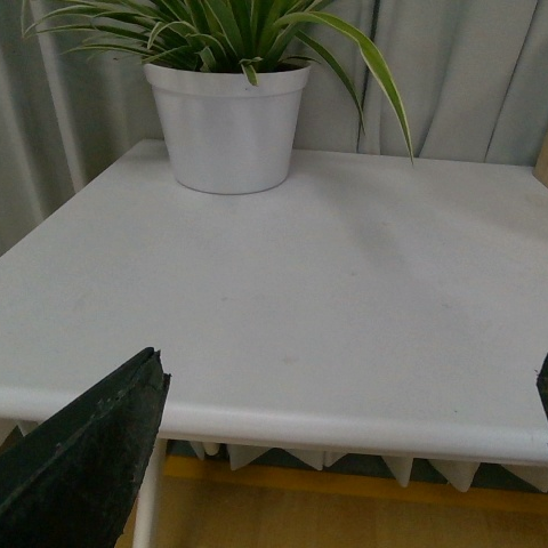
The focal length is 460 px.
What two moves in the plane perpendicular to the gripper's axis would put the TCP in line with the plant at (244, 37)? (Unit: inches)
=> 2.5 inches left, then 2.2 inches up.
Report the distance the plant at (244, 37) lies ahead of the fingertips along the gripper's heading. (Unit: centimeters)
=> 40.2 centimeters.
